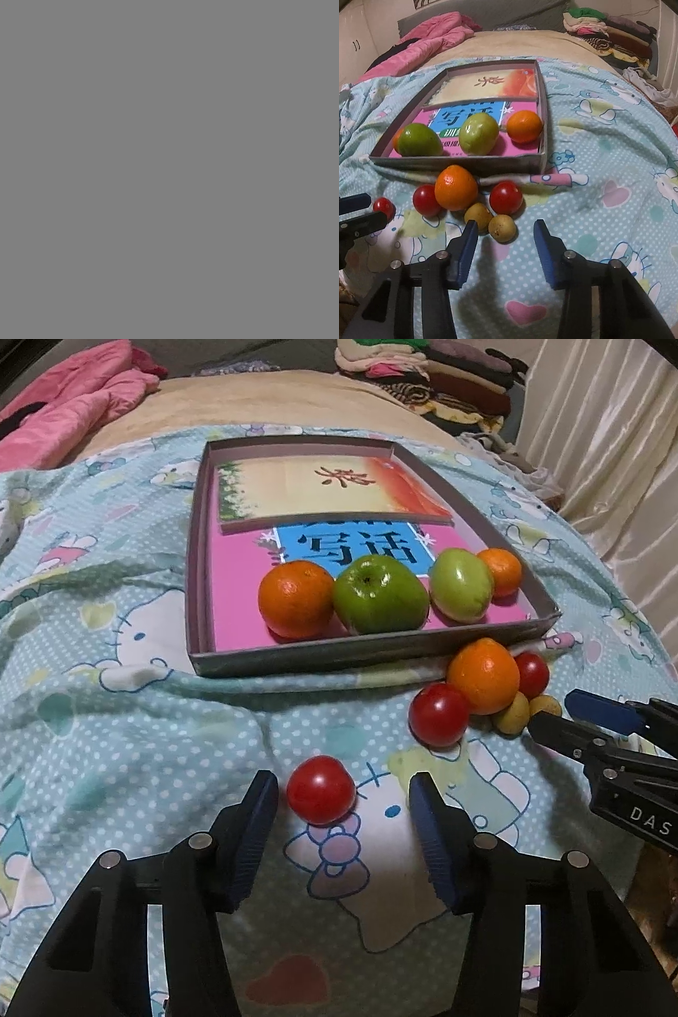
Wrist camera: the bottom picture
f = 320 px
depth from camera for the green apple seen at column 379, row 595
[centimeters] 13.4 cm
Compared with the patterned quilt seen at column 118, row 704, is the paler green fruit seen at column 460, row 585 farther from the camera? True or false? true
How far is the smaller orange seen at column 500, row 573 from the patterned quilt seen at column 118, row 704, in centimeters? 24.1 cm
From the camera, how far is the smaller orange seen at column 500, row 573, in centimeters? 19.6 cm
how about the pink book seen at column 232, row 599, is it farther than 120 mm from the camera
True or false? true
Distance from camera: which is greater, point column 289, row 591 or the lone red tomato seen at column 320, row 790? point column 289, row 591
